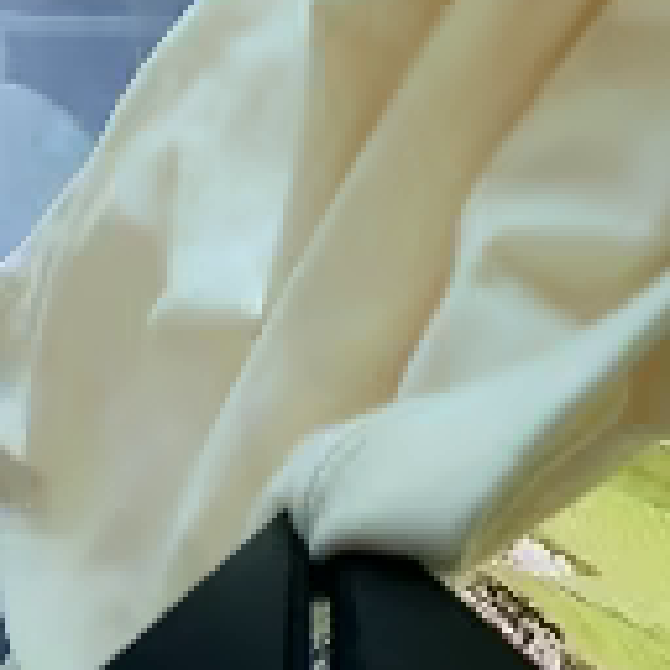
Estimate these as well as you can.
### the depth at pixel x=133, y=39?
It's 53.2cm away.

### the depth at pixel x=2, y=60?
It's 65.9cm away.

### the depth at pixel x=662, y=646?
It's 29.6cm away.

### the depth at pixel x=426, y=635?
It's 12.3cm away.

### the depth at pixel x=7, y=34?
It's 64.9cm away.

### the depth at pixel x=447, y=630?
It's 12.4cm away.

